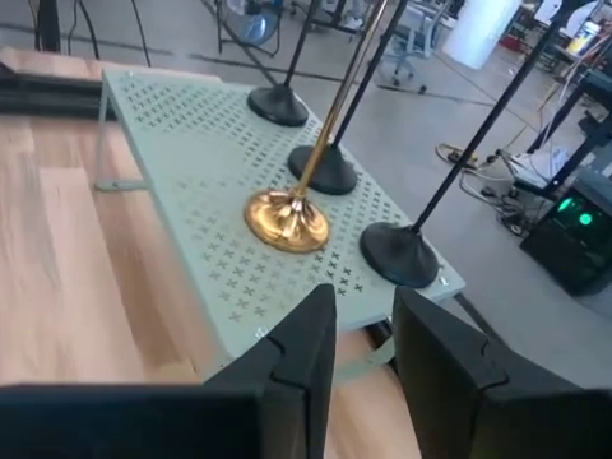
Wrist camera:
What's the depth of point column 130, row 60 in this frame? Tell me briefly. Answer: Close to 2.59m.
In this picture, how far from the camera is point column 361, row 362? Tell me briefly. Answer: It's roughly 0.40m from the lens.
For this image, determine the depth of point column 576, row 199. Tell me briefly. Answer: I'd say 2.34m.
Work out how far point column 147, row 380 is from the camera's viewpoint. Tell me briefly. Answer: Maybe 0.33m.
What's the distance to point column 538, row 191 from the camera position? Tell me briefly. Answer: The camera is 3.00m from point column 538, row 191.
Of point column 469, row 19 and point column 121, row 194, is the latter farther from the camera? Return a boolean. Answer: false
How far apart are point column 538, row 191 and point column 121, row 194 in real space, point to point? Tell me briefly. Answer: Approximately 3.19m.
